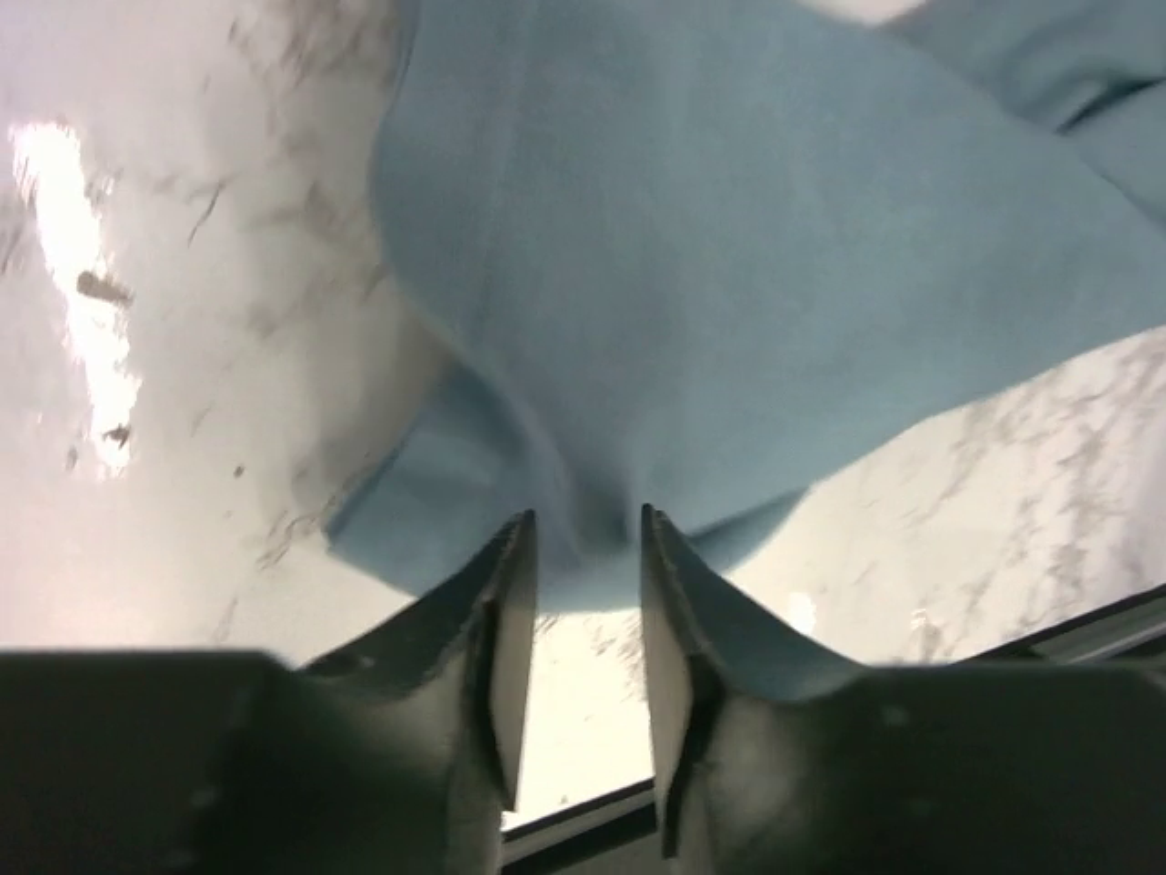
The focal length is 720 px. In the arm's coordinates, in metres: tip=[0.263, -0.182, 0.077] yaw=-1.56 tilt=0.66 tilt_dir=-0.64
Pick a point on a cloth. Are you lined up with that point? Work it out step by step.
Cloth: at (715, 245)
Going straight down, the gripper lands at: (494, 435)
Offset right in the image: about 0.068 m
Offset up in the image: about 0.049 m
Image right, in the arm's axes = (cos(yaw), sin(yaw)) = (cos(-1.56), sin(-1.56)) = (0.011, -1.000)
Image up, in the arm's axes = (-sin(yaw), cos(yaw)) = (1.000, 0.011)
Move = offset right * image right + offset up * image up = 0.068 * (0.011, -1.000) + 0.049 * (1.000, 0.011) = (0.050, -0.067) m
Target = tip + move = (0.263, -0.182) + (0.050, -0.067) = (0.313, -0.249) m
Length of the move = sqrt(0.050^2 + (-0.067)^2) = 0.084 m
Lined up (within 0.02 m)? 0.084 >= 0.02, so no
